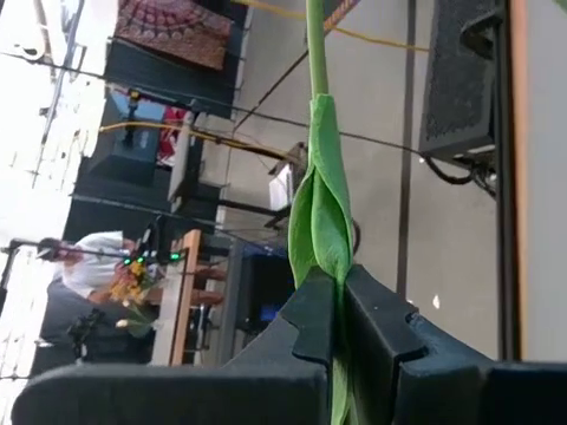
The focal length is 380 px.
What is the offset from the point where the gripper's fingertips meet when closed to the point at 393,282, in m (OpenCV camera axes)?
(0.558, 0.345, 1.842)

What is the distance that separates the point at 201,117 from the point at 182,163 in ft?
1.184

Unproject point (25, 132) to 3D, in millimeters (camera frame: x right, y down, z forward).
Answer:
(-2176, -674, 3367)

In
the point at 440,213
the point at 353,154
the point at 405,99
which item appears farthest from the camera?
the point at 353,154

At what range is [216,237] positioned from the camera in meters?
2.685

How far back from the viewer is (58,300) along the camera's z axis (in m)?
3.133

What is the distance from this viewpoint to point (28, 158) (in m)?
3.330

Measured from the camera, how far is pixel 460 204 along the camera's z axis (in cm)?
164.1

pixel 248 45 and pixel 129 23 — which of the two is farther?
pixel 248 45

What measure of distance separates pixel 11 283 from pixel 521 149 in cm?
341.0

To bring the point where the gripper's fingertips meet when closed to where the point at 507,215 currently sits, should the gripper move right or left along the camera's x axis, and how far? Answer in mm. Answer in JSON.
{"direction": "right", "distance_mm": 285}

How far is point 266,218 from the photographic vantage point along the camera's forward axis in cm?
331.0

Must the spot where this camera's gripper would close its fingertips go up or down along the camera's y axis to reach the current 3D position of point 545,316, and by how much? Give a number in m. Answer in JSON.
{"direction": "down", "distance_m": 0.106}

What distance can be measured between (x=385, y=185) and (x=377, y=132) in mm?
387

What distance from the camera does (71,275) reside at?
3.070 meters

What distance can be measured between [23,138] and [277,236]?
90.21 inches

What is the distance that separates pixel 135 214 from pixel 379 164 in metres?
2.329

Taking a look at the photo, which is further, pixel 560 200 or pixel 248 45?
pixel 248 45

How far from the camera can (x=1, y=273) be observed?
113.99 inches

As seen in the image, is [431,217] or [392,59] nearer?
[431,217]

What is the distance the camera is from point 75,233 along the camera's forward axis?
3.411m

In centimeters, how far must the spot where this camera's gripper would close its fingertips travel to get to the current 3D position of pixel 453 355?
5.4

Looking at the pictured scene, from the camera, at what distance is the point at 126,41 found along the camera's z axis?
4.816 m

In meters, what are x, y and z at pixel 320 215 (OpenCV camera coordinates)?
(0.010, 0.001, 0.102)

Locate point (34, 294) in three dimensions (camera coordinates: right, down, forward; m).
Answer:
(-1.918, 0.637, 3.065)

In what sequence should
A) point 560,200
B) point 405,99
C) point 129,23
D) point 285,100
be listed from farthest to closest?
point 129,23 > point 285,100 > point 405,99 > point 560,200

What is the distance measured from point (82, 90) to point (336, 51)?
234.9 centimetres
